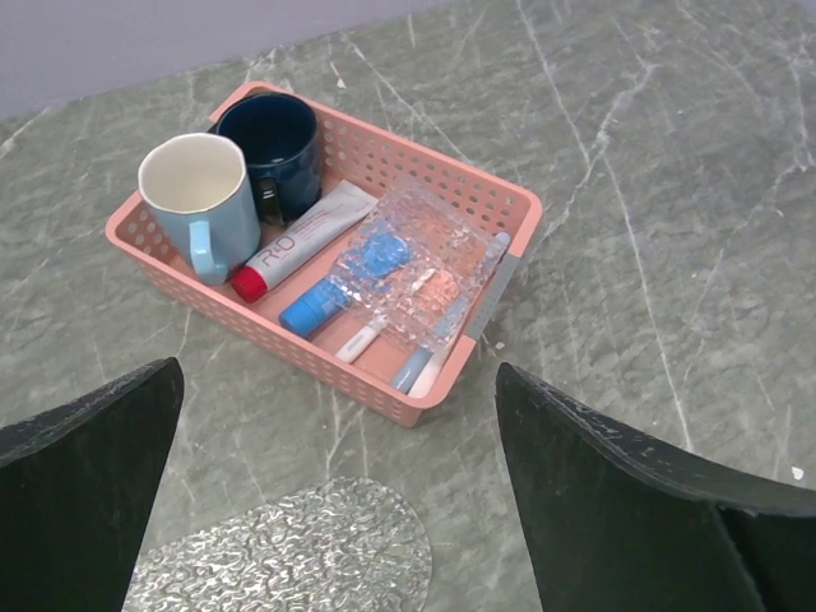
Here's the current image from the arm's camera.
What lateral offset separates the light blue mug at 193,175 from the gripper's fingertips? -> left 0.134 m
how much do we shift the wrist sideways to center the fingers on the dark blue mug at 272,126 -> left 0.079 m
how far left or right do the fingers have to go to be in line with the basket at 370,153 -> right 0.013 m
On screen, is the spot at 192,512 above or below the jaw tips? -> below
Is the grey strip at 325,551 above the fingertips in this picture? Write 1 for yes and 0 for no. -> 0
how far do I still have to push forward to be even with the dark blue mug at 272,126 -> 0.376 m
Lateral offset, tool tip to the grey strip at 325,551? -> left 0.019 m
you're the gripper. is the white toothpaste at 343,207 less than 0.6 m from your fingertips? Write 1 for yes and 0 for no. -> 1
